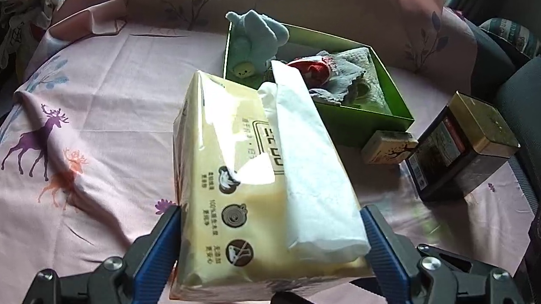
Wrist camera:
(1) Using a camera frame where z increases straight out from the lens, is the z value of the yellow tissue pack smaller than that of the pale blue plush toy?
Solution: yes
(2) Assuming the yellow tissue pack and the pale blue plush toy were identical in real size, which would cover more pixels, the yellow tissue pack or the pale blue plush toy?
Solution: the yellow tissue pack
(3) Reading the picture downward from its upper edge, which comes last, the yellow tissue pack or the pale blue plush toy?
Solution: the yellow tissue pack
